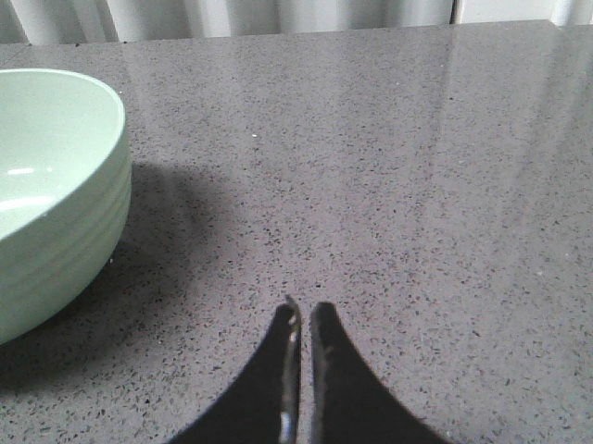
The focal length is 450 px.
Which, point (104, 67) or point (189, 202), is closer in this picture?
point (189, 202)

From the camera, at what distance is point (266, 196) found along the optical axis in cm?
33.5

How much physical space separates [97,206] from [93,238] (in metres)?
0.017

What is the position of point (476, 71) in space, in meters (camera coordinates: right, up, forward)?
(0.182, 0.145, 0.471)

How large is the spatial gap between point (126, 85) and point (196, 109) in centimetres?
10.7

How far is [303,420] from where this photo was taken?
4.05 inches

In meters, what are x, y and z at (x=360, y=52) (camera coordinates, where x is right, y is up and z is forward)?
(0.071, 0.186, 0.530)

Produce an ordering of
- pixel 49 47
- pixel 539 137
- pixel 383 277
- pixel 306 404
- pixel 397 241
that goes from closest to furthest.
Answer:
pixel 306 404 < pixel 383 277 < pixel 397 241 < pixel 539 137 < pixel 49 47

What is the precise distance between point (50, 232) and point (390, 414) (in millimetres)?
168

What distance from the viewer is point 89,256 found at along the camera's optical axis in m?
0.220

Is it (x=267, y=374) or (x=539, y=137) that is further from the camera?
(x=539, y=137)

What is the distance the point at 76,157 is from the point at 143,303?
0.116 metres

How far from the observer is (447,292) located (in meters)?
0.259

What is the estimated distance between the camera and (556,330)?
0.775 ft

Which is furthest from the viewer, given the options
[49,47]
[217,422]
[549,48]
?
[49,47]

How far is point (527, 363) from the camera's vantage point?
224 millimetres

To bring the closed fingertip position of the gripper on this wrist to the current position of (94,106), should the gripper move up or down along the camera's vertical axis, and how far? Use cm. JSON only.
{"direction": "up", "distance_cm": 9.6}

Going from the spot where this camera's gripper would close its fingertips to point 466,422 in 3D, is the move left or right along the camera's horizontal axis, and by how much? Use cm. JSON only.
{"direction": "right", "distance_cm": 7.3}

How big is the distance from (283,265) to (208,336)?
0.210 feet

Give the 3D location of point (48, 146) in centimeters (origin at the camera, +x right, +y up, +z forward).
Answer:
(-17.2, 4.5, 31.2)

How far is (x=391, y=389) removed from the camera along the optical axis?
0.715ft

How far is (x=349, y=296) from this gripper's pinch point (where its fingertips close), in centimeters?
14.7

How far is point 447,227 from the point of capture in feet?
0.982

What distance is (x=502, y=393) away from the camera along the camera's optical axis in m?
0.213

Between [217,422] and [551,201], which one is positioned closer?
[217,422]

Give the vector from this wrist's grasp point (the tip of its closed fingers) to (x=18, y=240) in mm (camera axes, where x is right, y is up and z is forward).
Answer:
(-109, 21, 59)

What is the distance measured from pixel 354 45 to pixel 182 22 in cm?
24.6
